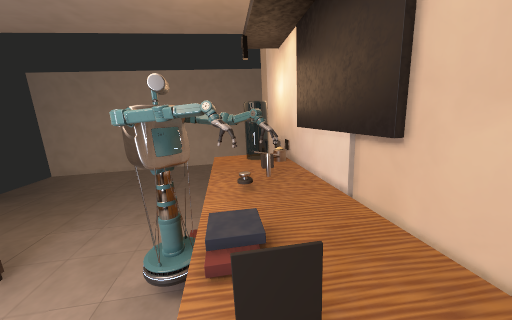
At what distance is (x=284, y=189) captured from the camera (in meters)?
1.150

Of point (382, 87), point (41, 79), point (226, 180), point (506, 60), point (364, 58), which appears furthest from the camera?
point (41, 79)

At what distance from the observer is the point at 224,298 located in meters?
0.473

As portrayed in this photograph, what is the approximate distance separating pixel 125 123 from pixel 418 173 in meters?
1.423

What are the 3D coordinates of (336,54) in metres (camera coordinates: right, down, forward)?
(0.403, -0.528, 1.050)

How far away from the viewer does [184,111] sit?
3.675 feet

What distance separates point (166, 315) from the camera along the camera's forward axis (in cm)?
143.1

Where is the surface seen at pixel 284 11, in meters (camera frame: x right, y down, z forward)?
(0.183, -0.954, 1.347)

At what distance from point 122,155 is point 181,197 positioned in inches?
128.92

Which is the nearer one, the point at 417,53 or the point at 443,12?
the point at 443,12

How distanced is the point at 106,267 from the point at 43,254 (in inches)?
34.13

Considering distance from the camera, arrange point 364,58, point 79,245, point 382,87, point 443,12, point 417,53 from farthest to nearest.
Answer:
1. point 79,245
2. point 364,58
3. point 382,87
4. point 417,53
5. point 443,12

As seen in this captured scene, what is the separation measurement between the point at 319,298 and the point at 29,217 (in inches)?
175.18

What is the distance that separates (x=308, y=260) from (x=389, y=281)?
28.6cm

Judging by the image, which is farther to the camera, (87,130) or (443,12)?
(87,130)

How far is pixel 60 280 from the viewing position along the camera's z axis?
180.5 cm

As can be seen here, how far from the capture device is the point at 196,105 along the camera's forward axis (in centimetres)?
111.5

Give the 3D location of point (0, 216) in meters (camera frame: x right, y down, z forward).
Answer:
(-3.888, 0.860, 3.191)

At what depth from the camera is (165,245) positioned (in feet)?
5.259

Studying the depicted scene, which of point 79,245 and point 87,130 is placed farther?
point 87,130

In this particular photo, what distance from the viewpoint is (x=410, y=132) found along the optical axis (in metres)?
0.712

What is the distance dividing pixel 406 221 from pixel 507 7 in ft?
2.066

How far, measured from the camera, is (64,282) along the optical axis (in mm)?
1779
